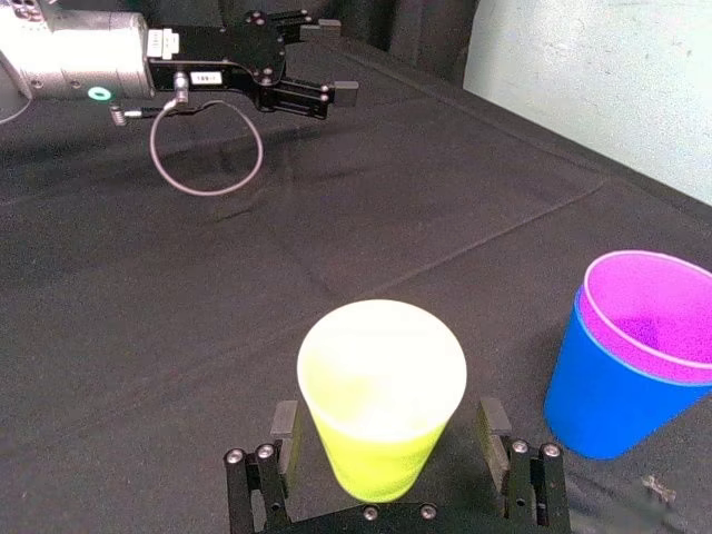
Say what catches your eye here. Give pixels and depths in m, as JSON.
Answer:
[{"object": "yellow-green tapered plastic cup", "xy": [381, 395], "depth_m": 0.204}]

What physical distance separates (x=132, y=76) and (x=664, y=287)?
347 millimetres

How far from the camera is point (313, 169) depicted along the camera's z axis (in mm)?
436

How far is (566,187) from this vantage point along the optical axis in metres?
0.41

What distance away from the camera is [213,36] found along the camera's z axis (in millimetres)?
322

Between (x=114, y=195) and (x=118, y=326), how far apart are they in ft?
0.56

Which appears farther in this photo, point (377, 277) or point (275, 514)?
point (377, 277)

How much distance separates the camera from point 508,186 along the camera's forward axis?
0.41 meters

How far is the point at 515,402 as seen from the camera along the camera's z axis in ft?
0.81

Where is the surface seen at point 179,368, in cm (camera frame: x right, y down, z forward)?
(-10.8, 5.7, 26.2)

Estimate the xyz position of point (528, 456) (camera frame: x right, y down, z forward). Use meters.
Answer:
(0.058, 0.063, 0.149)

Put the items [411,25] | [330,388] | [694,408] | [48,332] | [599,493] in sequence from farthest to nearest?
[411,25], [48,332], [694,408], [599,493], [330,388]

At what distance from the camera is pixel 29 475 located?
0.21 m

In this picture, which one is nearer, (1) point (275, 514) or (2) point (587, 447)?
(1) point (275, 514)

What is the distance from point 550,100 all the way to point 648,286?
2.297ft

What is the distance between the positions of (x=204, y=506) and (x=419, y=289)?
7.35 inches

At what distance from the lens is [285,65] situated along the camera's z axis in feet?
1.06

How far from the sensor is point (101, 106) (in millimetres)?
547
